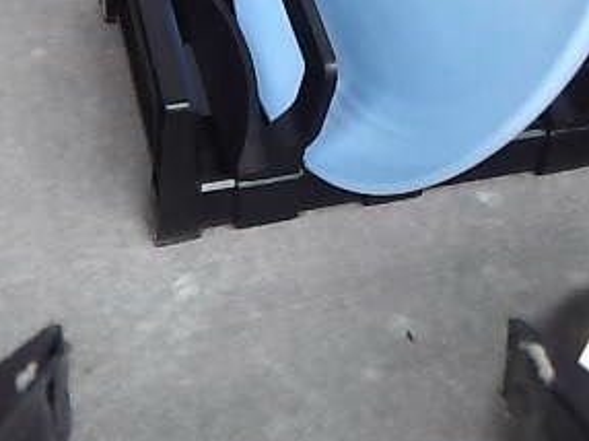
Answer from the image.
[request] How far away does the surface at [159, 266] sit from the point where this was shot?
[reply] about 13 inches
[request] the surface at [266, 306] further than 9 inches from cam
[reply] yes
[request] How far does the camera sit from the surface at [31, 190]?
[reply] about 13 inches
